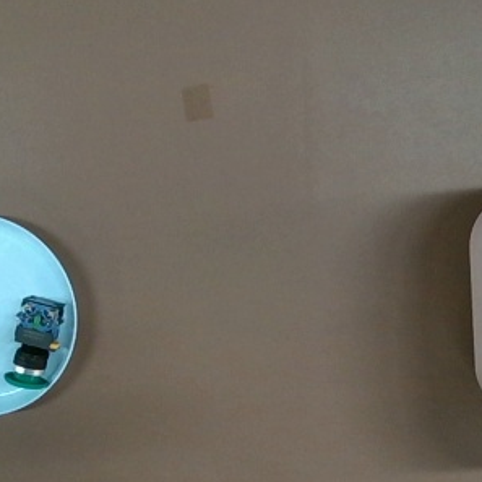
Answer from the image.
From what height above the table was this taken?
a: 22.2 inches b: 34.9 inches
a: 22.2 inches
